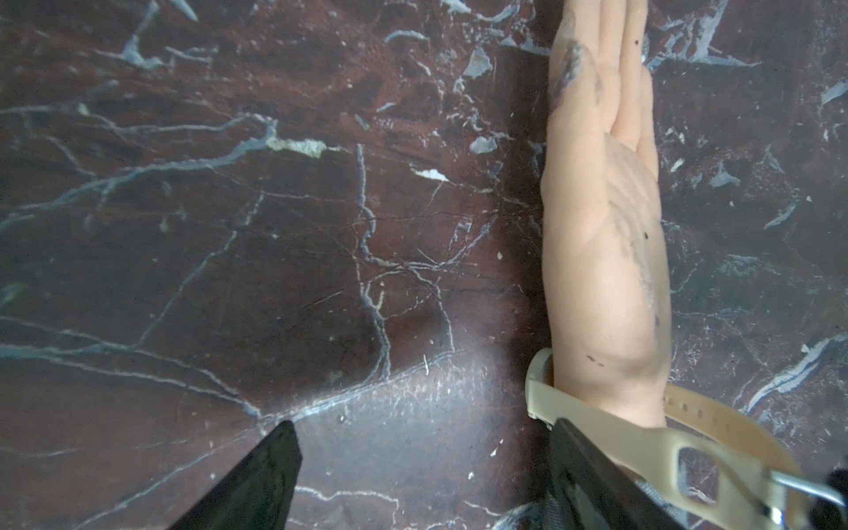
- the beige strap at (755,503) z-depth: 0.077 m
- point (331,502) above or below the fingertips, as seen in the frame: below
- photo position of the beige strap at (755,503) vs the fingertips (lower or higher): lower
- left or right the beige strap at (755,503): right
